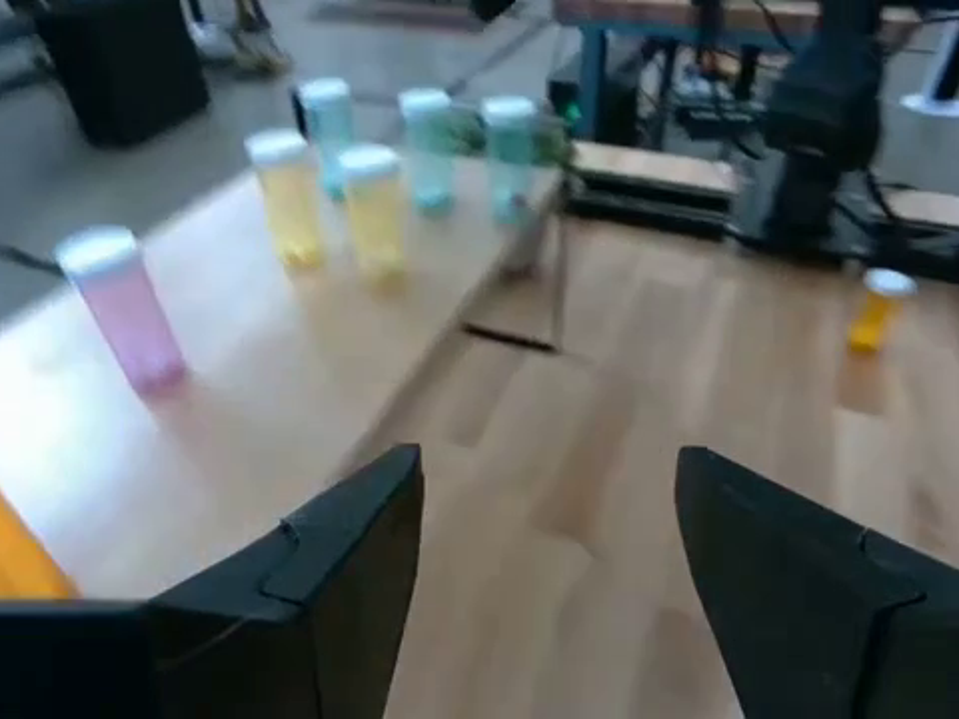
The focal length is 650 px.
> For my lab report, what is the width of the pink bottle at 130,316 (cm)? Number only.
2.4
> How long would the pink bottle at 130,316 be if I held it up to a ruler (cm)? Number only.
6.6
> Estimate the distance from the camera to the pink bottle at 130,316. (in cm) Number only.
24.3
